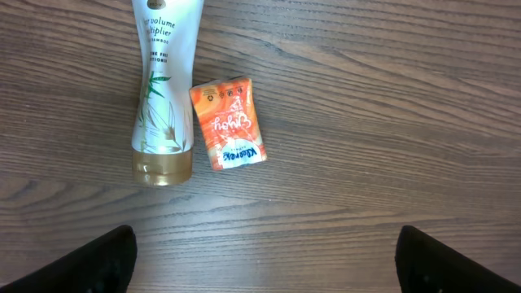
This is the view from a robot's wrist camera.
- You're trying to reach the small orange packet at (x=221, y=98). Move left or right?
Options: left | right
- left
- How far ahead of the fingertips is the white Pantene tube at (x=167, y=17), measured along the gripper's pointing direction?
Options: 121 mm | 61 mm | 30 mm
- 121 mm
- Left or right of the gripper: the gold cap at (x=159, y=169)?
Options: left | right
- left
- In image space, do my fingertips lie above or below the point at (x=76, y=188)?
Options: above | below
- below
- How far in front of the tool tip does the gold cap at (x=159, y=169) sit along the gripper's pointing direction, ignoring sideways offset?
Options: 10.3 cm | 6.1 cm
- 10.3 cm
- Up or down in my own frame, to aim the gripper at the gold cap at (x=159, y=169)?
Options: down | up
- down
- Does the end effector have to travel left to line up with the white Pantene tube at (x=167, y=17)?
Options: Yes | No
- Yes
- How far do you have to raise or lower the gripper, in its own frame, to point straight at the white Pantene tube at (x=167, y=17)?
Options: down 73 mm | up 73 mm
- up 73 mm
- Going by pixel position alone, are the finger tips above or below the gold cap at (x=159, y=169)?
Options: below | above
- below
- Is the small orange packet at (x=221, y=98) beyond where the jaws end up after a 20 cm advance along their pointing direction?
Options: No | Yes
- No
